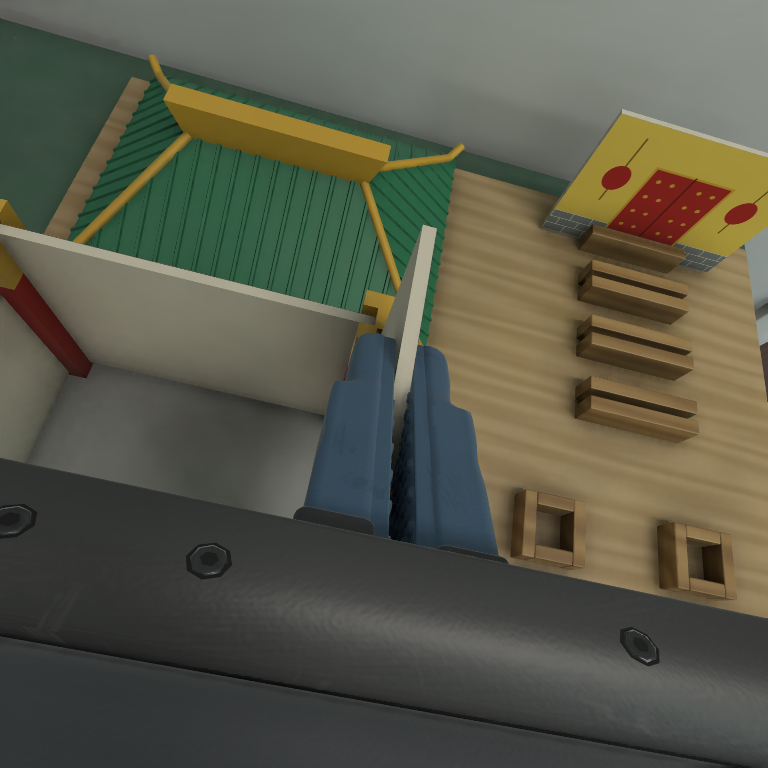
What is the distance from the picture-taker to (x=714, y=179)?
0.36m

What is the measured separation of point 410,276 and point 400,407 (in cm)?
4.3

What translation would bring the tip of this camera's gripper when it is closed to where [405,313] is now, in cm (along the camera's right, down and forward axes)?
(0.3, -1.5, -1.3)

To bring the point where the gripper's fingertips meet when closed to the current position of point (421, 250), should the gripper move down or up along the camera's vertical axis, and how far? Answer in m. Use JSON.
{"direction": "up", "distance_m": 0.033}

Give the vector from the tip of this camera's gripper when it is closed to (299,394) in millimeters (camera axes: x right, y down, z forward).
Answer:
(-49, 10, 135)

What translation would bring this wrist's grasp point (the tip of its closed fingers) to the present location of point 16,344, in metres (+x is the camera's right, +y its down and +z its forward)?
(-0.169, -0.014, 0.087)

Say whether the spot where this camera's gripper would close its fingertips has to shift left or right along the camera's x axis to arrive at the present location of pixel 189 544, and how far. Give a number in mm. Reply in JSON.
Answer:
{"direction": "left", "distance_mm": 24}

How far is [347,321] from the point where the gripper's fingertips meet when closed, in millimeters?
64

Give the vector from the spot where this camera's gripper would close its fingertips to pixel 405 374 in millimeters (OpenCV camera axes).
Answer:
(2, 2, -23)

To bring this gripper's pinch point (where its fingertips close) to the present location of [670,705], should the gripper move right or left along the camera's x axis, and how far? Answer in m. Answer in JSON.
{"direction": "right", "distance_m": 0.027}

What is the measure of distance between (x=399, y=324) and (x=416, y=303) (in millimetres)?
12

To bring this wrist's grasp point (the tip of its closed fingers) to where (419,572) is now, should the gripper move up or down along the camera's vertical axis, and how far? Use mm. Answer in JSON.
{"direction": "down", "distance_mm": 26}

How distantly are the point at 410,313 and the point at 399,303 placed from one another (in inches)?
1.06

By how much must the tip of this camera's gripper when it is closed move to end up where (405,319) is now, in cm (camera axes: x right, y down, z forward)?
(0.2, -1.3, -1.6)

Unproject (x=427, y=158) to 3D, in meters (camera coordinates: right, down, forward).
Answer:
(0.032, -0.166, 0.391)

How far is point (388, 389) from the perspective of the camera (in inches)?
4.84

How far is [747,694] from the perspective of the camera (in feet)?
0.20

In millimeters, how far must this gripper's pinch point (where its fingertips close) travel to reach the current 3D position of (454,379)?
220

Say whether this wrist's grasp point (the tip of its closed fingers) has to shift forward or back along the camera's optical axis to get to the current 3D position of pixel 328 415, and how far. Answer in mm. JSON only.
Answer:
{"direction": "back", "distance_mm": 45}

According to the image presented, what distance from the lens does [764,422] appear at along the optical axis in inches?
15.85
